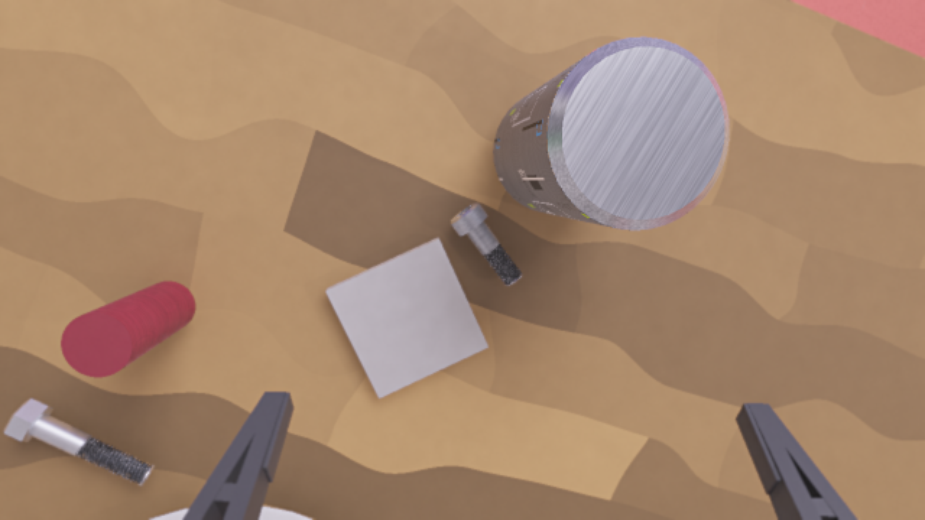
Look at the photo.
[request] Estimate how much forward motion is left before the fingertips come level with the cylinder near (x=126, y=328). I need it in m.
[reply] 0.095 m
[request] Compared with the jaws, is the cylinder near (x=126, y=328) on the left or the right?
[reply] left
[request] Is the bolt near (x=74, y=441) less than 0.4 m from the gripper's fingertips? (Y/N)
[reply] Y
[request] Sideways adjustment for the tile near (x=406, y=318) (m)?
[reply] 0.042 m left
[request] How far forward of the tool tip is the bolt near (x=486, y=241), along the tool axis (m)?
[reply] 0.177 m
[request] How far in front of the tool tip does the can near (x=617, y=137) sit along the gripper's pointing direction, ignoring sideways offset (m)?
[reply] 0.114 m
